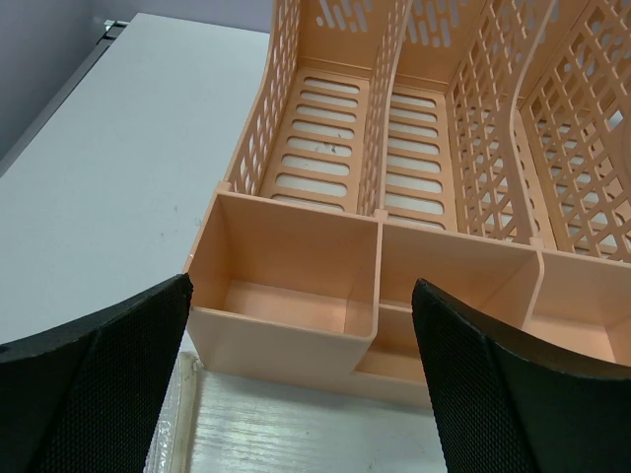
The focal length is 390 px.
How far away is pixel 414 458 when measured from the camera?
0.21 meters

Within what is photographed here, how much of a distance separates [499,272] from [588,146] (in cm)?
15.9

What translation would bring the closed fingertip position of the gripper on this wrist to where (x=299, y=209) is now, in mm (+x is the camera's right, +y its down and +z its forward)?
(-1, -32, 42)

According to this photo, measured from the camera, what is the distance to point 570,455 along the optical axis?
0.06 meters

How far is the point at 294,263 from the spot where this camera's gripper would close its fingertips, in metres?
0.08

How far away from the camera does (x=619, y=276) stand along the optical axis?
0.641 ft

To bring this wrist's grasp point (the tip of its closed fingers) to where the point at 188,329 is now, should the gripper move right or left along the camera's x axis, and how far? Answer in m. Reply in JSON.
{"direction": "left", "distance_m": 0.051}

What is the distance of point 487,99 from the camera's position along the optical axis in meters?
0.30

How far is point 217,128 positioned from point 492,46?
0.24 metres

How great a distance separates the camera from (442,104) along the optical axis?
1.278ft

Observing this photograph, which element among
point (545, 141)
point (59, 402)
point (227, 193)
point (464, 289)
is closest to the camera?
point (59, 402)

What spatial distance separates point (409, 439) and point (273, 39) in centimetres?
25.4

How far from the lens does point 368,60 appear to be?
38.5 cm

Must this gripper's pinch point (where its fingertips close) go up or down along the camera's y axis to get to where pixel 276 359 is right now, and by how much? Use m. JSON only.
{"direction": "down", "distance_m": 0.041}

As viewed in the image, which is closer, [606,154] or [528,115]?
[606,154]

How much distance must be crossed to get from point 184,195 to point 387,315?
7.24 inches

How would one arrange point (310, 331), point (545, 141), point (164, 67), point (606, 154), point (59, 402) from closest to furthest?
1. point (59, 402)
2. point (310, 331)
3. point (606, 154)
4. point (545, 141)
5. point (164, 67)

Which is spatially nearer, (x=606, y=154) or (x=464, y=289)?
(x=464, y=289)

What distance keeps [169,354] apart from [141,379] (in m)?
0.02

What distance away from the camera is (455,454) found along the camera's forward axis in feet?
0.33

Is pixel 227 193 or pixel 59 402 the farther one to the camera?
pixel 227 193

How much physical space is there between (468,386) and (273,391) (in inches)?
5.94

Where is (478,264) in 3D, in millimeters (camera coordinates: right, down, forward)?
(87, 14, 204)

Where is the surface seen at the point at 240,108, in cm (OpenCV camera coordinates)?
(-7.0, -12.3, 36.5)

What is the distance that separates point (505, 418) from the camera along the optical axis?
7.5 centimetres

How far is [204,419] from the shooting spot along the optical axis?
209 mm

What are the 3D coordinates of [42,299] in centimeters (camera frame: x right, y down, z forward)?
(-16.8, 3.7, 23.7)
